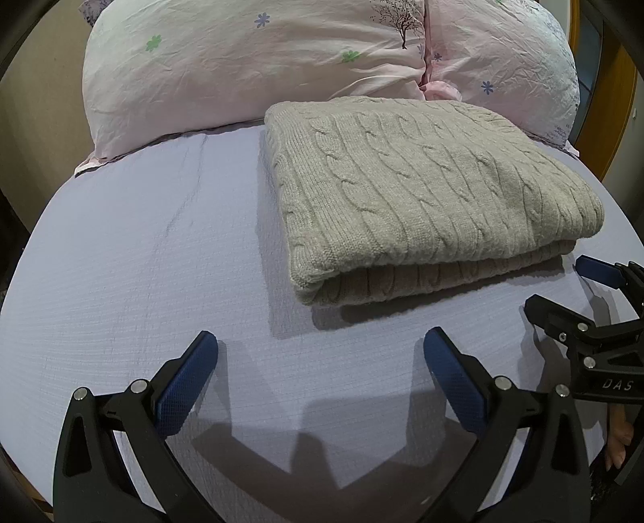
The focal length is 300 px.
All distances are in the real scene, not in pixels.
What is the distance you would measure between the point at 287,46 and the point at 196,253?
25.4 cm

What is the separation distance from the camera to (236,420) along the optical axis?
0.356 feet

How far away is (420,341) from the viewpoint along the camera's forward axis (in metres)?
0.134

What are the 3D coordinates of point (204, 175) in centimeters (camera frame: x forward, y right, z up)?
(21.6, -11.6, 8.5)

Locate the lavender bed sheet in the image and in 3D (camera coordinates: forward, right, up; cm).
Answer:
(141, 262), at (15.9, -13.8, 0.5)

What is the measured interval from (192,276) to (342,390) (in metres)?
0.113

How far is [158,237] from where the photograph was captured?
172 mm

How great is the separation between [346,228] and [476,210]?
0.078m

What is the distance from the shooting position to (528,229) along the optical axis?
13.9 centimetres

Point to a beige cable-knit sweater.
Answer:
(427, 189)

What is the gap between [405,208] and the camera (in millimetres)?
121

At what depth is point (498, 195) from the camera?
13.9 cm

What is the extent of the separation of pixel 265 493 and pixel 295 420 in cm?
4.1

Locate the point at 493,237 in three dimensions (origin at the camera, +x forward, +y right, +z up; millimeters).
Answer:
(131, 90, 18)

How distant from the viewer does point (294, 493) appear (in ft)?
0.292

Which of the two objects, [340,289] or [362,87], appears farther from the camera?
[362,87]

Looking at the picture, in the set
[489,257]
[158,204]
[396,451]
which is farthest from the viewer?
[158,204]

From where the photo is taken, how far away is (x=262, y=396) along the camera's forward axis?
0.382ft

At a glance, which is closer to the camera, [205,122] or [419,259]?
[419,259]
